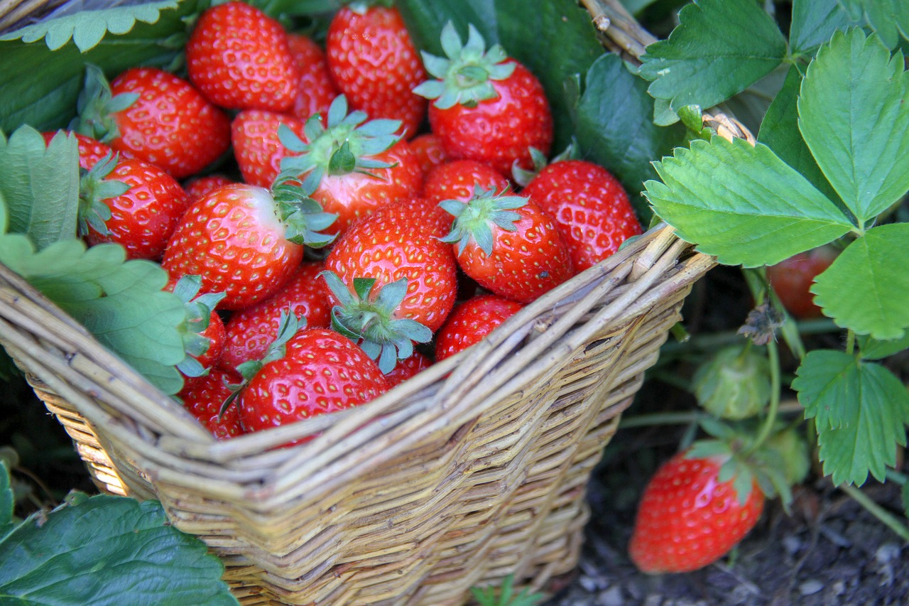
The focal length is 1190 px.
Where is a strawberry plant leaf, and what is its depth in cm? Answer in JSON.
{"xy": [743, 203], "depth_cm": 25.0}
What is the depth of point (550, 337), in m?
0.230
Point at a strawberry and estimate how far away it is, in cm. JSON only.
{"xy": [246, 239], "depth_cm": 26.5}
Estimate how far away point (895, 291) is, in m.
0.236
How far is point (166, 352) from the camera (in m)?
0.233
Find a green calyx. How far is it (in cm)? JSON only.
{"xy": [337, 145], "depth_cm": 28.3}
